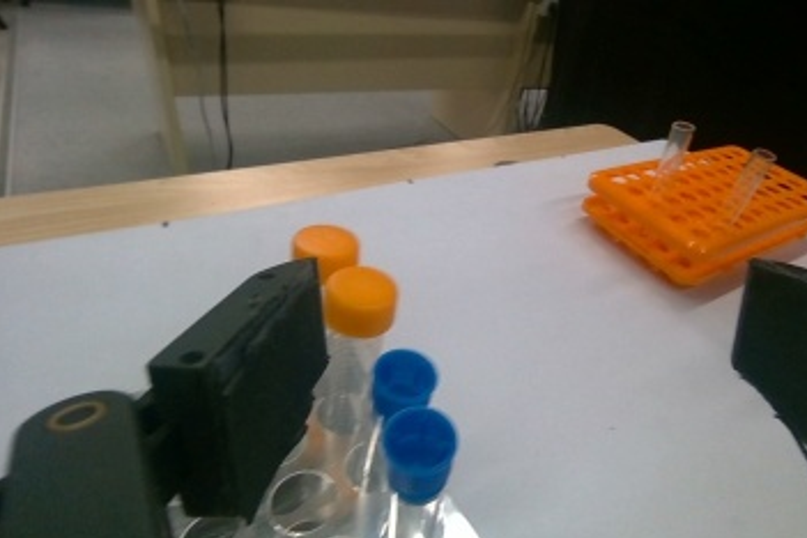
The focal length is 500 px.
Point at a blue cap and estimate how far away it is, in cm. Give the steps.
Location: (405, 373)
Opposite edges: (373, 383), (435, 383)
Size in pixels = 435 - 373 = 62 px
True size: about 1.6 cm
Depth = focal length * true size / size in pixels = 500 * 1.6 / 62 = 12.9 cm
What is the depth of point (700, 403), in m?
0.30
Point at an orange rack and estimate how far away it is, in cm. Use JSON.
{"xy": [665, 214], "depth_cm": 39.4}
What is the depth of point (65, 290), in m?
0.29
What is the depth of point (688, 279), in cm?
38.4
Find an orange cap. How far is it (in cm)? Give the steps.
Location: (362, 288)
Opposite edges: (360, 267), (360, 336)
Size in pixels = 336 - 267 = 69 px
True size: about 2.0 cm
Depth = focal length * true size / size in pixels = 500 * 2.0 / 69 = 14.5 cm
